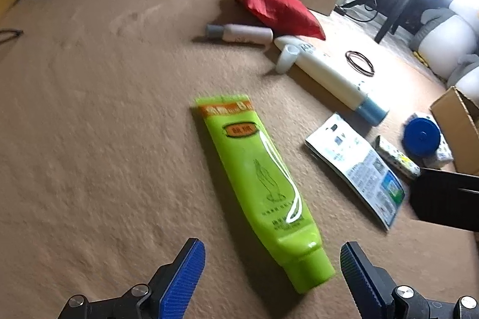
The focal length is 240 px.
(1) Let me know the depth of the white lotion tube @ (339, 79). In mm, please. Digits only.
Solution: 222
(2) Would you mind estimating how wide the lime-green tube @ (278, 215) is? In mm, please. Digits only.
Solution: 39
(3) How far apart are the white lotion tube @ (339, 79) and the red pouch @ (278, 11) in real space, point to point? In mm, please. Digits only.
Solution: 106
